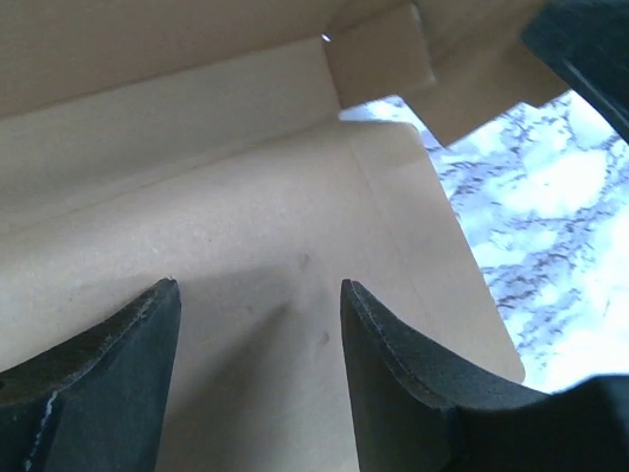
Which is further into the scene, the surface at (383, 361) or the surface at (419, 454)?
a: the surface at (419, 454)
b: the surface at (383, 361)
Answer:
b
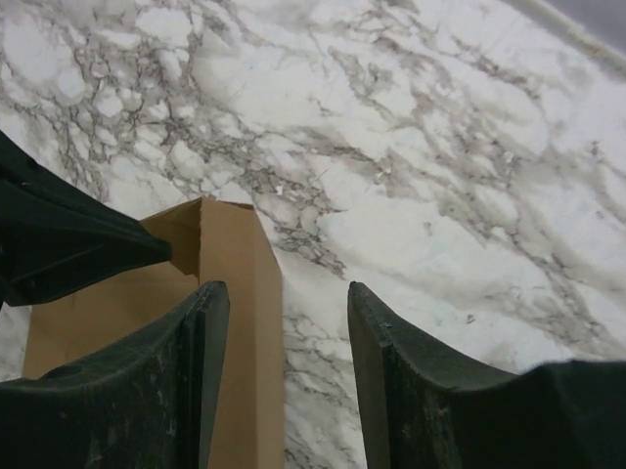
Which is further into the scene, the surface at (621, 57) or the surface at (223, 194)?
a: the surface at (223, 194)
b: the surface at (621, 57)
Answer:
b
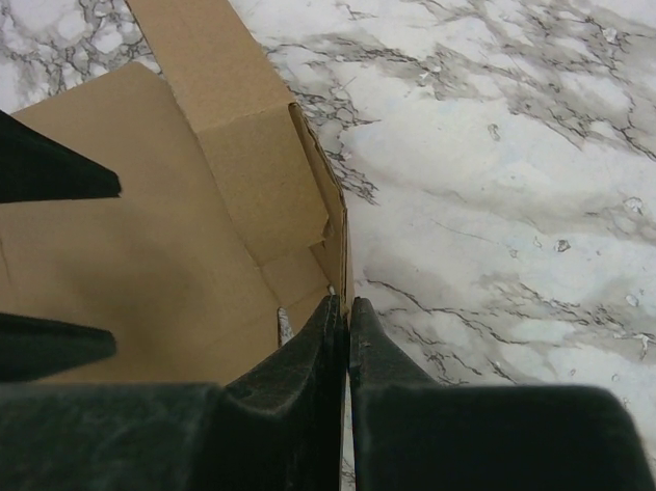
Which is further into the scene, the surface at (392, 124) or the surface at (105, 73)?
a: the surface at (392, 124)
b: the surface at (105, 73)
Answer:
b
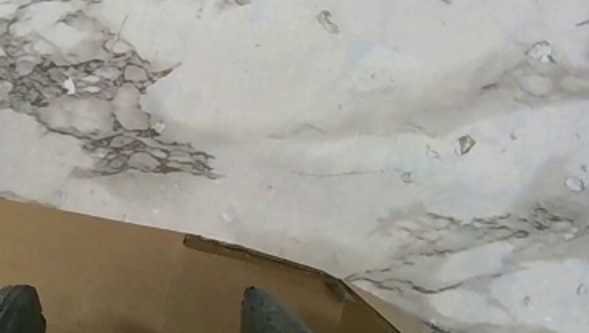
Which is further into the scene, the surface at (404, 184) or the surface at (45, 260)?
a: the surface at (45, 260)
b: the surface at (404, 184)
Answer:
b
